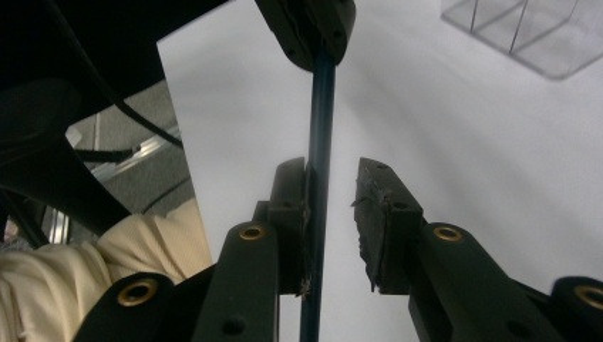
> Which would the camera see as farther away: the spot at pixel <586, 151> or the spot at pixel <30, 274>?
The spot at pixel <30, 274>
> Which would the camera see as farther away: the spot at pixel <182, 37> or the organiser at <529, 32>?
The spot at pixel <182, 37>
> Which would the camera see as farther away: the spot at pixel <228, 130> or the spot at pixel <434, 205>?
The spot at pixel <228, 130>
> quick q: the spot at pixel <532, 49> under 100mm from the cam? True or false?
False
> Calculate the distance from the spot at pixel <586, 151> to the organiser at <529, 32>.
117mm
> distance from the spot at pixel <182, 37> to the spot at pixel <532, 49>?
404mm
> If you measured straight from the spot at pixel <228, 130> to the spot at pixel <434, 205> with a ruler, what would you get?
197mm
> Give the depth of the spot at pixel <194, 166> relative to the camera.
290mm
